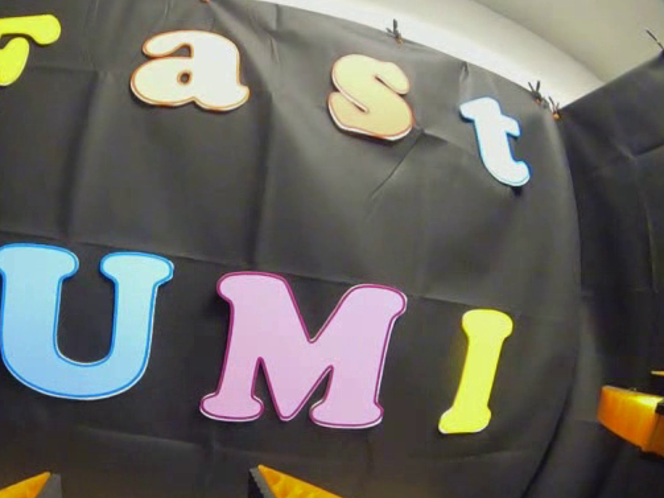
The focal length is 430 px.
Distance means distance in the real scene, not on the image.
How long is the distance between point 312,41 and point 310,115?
0.264m

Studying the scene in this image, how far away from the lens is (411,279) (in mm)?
805

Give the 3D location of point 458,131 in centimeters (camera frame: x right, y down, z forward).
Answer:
(31.0, -29.3, 90.6)

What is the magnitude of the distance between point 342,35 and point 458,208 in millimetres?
532

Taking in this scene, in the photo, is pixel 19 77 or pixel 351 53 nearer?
pixel 19 77

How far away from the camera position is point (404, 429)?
0.766 meters

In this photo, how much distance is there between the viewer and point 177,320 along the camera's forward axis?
2.249 ft

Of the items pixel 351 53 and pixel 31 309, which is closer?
pixel 31 309

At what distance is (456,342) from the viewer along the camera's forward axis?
2.675ft

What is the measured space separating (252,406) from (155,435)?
0.191m

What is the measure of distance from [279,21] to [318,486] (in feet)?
3.798

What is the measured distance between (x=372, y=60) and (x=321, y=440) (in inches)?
36.41

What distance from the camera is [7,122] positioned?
634 mm

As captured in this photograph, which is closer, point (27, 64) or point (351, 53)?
point (27, 64)

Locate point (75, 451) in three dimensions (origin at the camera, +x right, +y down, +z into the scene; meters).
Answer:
(-0.444, 0.435, 0.592)

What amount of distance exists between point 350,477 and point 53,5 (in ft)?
4.565

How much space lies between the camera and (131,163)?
71.1cm

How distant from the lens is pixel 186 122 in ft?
2.494

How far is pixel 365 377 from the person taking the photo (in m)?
0.759

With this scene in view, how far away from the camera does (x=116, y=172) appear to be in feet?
2.286

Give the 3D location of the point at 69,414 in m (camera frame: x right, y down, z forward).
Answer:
(-0.453, 0.345, 0.597)
